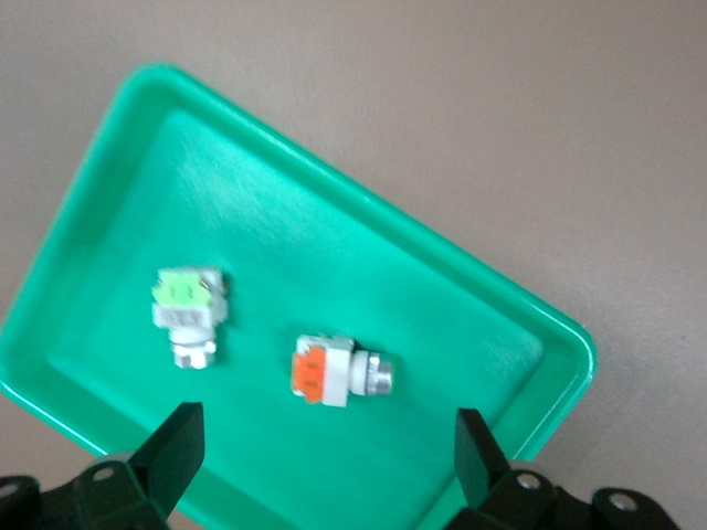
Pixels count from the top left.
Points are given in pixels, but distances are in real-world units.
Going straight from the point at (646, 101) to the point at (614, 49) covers 1.4 inches.
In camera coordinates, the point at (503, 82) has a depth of 10.2 inches.
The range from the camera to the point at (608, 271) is 10.6 inches.
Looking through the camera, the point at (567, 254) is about 10.6 inches away.
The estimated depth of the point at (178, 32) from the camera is 10.7 inches.
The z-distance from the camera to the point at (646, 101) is 10.0 inches.
